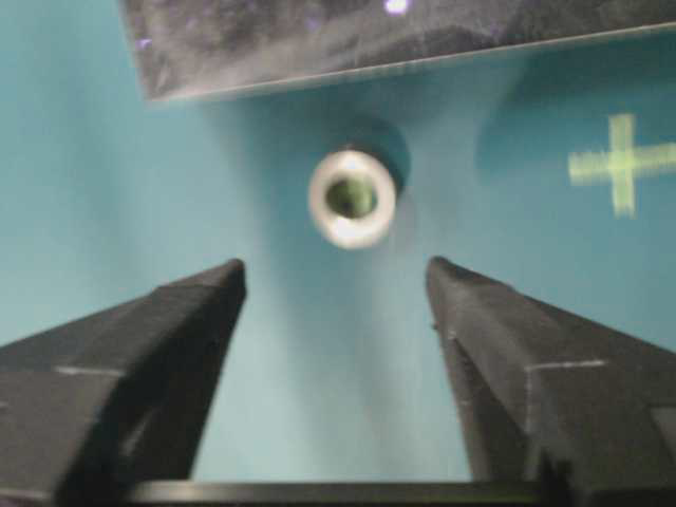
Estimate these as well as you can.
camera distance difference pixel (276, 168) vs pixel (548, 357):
111 mm.
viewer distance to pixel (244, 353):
233 mm.
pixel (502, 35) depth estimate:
147 mm.
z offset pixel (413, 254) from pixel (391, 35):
50 mm.
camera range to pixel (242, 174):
205 mm.
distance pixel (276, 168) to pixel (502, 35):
79 mm.
